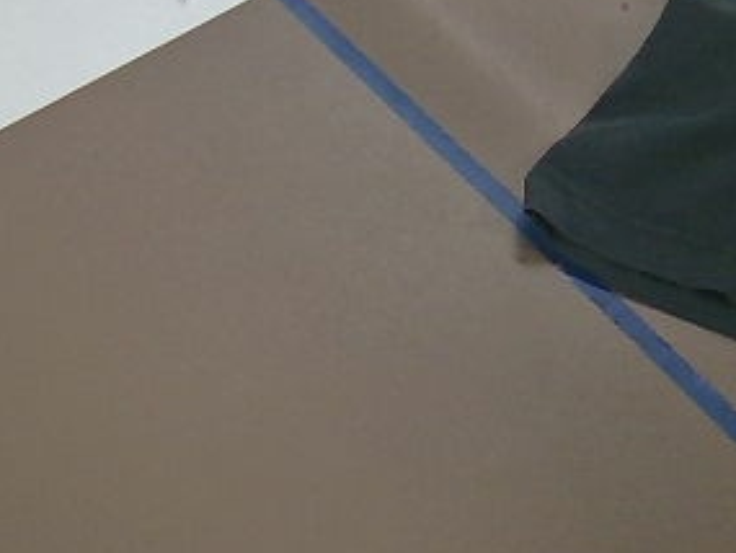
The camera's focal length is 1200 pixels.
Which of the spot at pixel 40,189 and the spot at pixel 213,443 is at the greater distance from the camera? The spot at pixel 40,189
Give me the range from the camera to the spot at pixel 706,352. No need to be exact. Roughly 49 cm
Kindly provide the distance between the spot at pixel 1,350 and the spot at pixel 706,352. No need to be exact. Roughly 28 cm
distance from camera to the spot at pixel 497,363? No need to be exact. Roughly 49 cm
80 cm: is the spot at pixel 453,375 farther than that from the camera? No
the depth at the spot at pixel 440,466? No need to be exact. Roughly 46 cm
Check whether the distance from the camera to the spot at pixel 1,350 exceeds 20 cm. Yes
